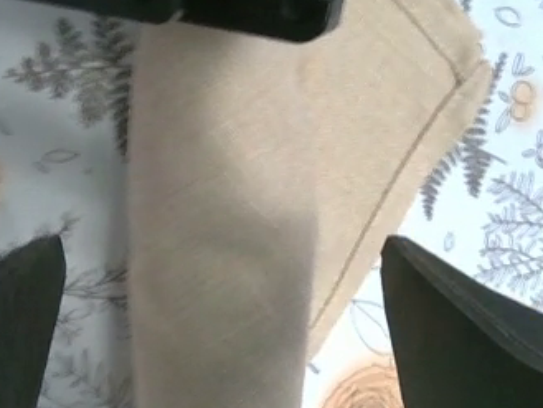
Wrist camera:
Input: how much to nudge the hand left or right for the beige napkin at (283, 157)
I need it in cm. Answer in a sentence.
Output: For the fingers to line up with the beige napkin at (283, 157), the hand should shift 1.6 centimetres to the right.
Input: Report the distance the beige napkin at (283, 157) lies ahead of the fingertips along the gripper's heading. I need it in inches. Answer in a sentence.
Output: The beige napkin at (283, 157) lies ahead of the gripper tips, along the gripper axis, by 1.1 inches.
